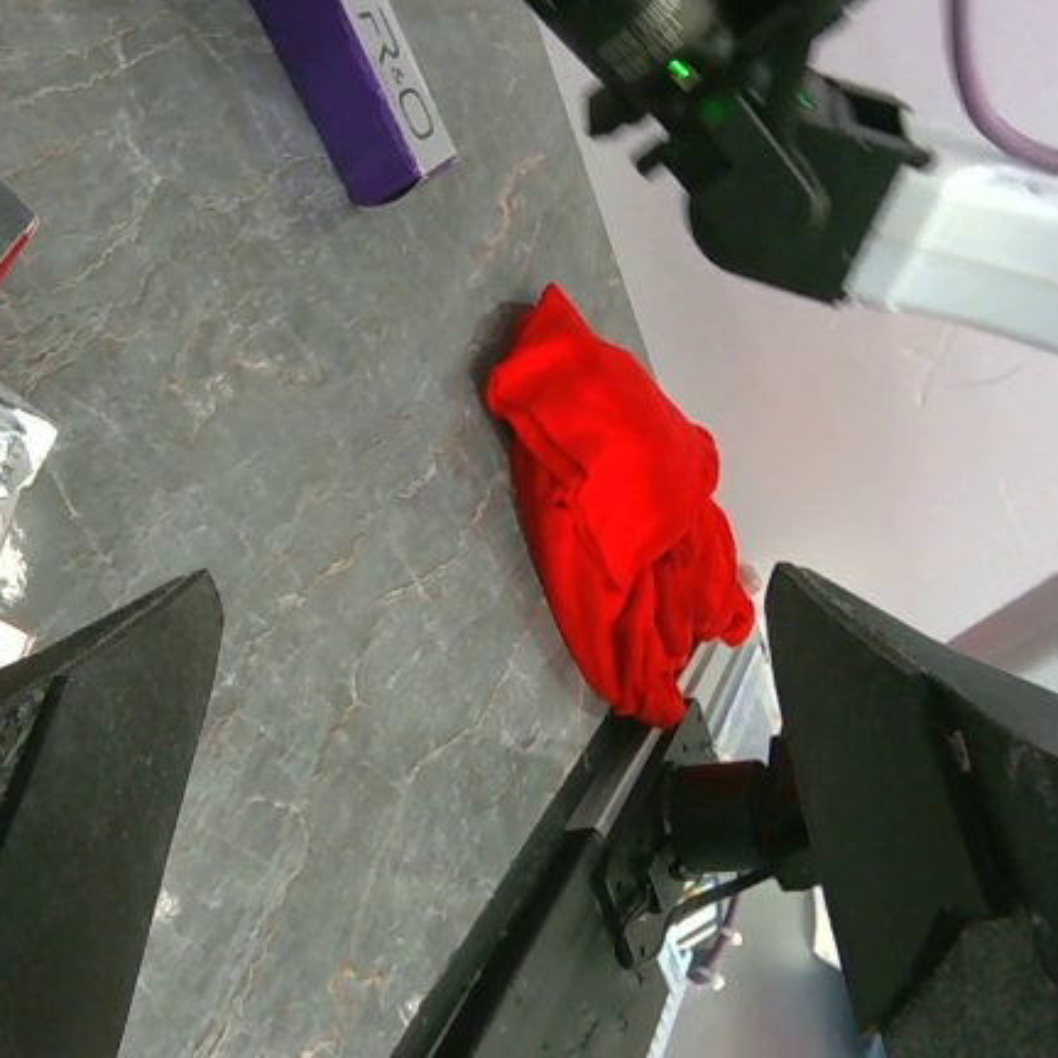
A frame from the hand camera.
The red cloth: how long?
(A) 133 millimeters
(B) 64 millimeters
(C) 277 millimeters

C

